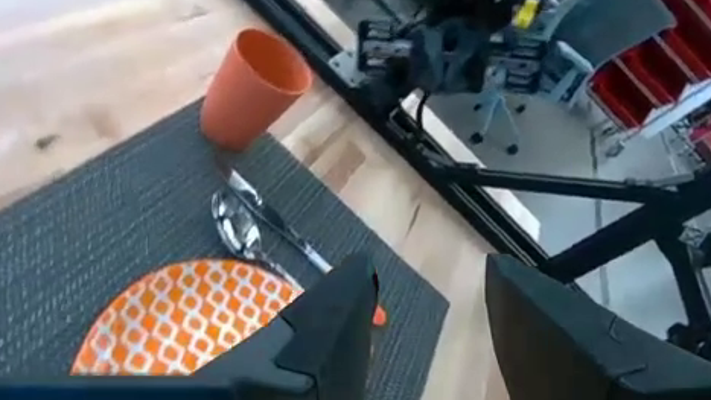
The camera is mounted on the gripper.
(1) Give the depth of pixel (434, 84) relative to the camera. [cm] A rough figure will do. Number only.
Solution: 46
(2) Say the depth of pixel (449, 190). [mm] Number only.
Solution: 710
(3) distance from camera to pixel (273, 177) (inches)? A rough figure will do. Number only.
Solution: 21
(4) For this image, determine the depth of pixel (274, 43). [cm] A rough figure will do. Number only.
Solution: 47
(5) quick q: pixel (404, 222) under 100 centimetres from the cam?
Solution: yes
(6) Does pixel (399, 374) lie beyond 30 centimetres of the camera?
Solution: yes
